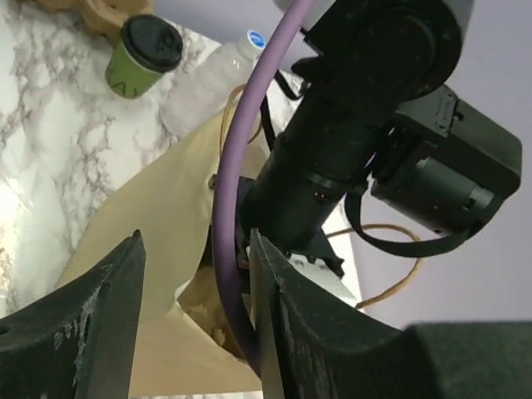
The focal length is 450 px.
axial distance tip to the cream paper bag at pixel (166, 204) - 6 in.
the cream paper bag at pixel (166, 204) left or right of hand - Left.
